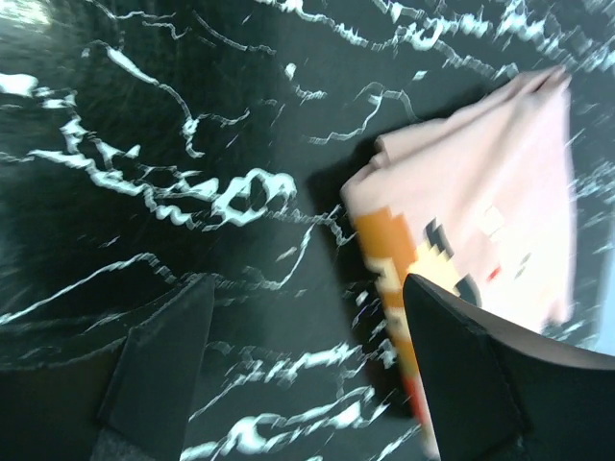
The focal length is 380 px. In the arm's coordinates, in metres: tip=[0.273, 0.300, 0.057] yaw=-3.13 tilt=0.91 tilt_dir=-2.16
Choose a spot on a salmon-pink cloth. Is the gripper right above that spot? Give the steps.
Salmon-pink cloth: at (462, 204)
Spot straight below the gripper: (251, 261)
Gap right in the picture ~ 0.124 m
Gap up in the picture ~ 0.025 m
Picture right, in the arm's axes = (cos(yaw), sin(yaw)) = (cos(-3.13), sin(-3.13)) = (-1.000, -0.012)
Picture up, in the arm's axes = (-sin(yaw), cos(yaw)) = (0.012, -1.000)
Move = gap right * picture right + gap up * picture up = 0.124 * (-1.000, -0.012) + 0.025 * (0.012, -1.000) = (-0.124, -0.026) m
Target = tip + move = (0.273, 0.300) + (-0.124, -0.026) = (0.149, 0.274) m
Length of the move = sqrt((-0.124)**2 + (-0.026)**2) = 0.127 m
Lined up (within 0.02 m)? 0.127 >= 0.02, so no
